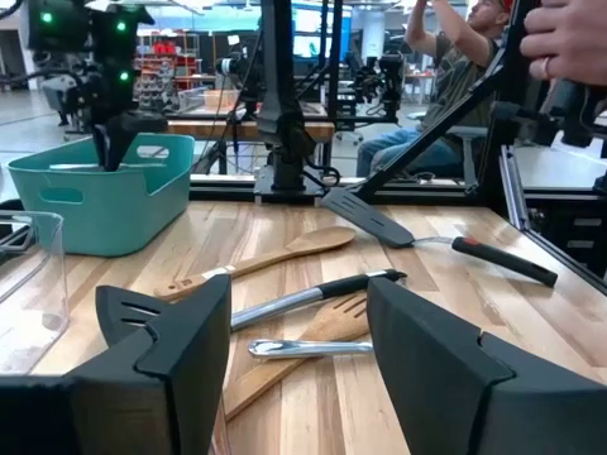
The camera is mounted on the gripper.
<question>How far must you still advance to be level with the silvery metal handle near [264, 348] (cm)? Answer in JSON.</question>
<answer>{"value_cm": 20.1}</answer>
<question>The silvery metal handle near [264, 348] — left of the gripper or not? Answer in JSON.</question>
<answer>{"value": true}</answer>
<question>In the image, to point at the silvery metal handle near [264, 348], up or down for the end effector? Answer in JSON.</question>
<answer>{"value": "down"}</answer>
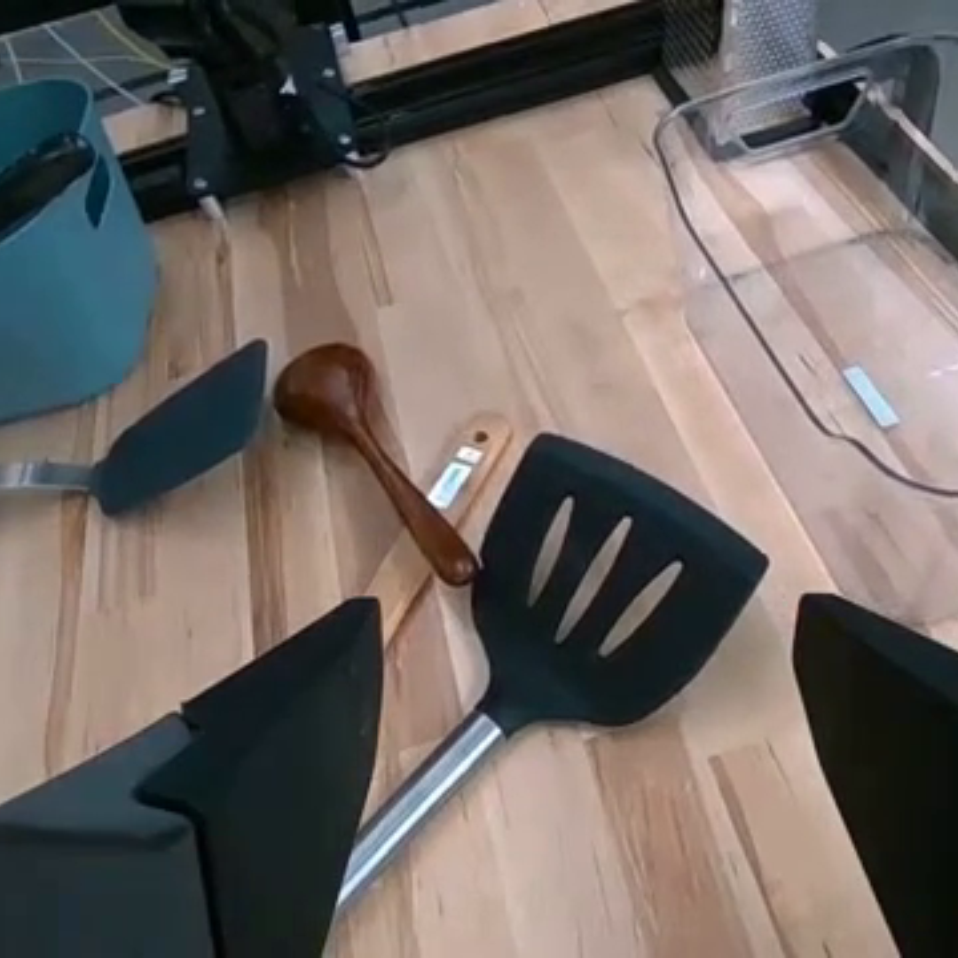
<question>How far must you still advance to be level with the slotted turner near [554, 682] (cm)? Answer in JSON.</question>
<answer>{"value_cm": 20.7}</answer>
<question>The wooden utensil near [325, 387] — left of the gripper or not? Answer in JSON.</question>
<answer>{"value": true}</answer>
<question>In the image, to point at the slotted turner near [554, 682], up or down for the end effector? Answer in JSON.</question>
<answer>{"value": "down"}</answer>
